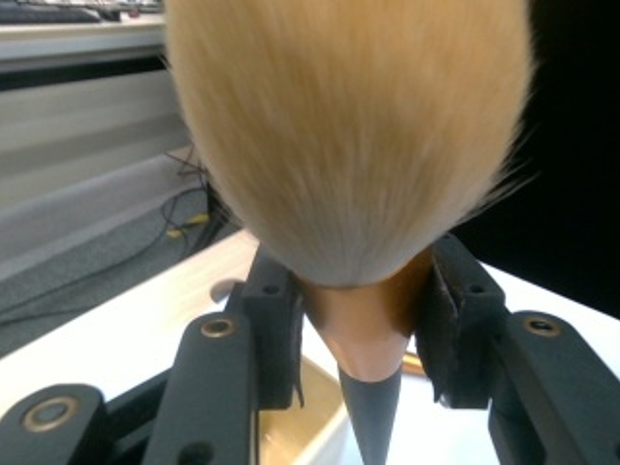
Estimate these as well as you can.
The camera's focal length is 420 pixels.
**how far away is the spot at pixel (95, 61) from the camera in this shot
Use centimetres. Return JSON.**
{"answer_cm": 94.8}

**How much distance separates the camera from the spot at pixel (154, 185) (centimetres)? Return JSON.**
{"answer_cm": 183.7}

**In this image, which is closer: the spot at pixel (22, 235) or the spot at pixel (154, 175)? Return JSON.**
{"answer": "spot at pixel (22, 235)"}

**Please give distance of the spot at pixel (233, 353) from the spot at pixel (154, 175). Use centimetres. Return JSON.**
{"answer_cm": 190.0}

